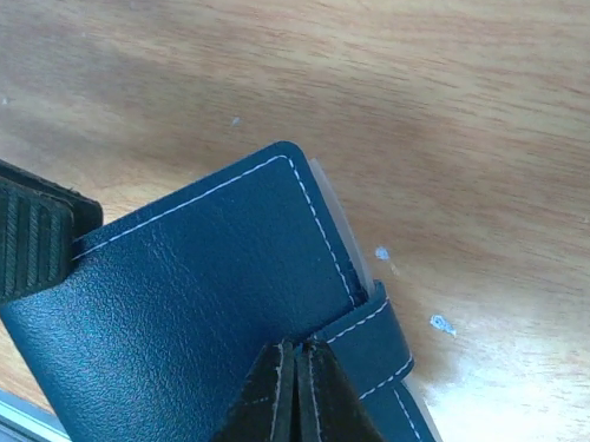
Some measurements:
<question>I wonder if the spot at column 457, row 145 is further away from the camera than the spot at column 144, row 235.</question>
<answer>yes</answer>
<question>Could you estimate how far the spot at column 221, row 126 is from the camera? Report lengths in cm. Round it.</question>
<answer>It's about 16 centimeters away.</answer>
<question>Tell me how far into the scene the spot at column 417, row 304 sits, measured from the camera. Report lengths in cm. Round it.</question>
<answer>The depth is 15 centimeters.</answer>
